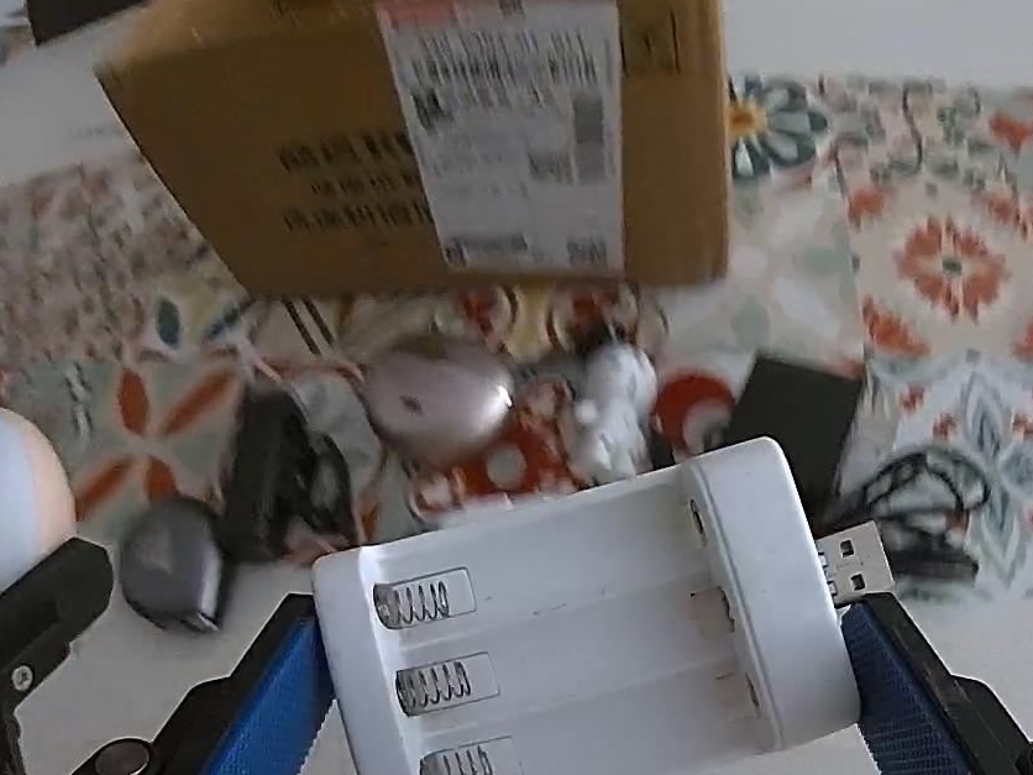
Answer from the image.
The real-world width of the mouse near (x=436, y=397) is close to 0.055 metres.
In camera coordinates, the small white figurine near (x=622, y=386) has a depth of 0.272 metres.
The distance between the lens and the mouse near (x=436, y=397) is 0.276 metres.
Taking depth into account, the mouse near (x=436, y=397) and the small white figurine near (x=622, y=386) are 0.068 metres apart.
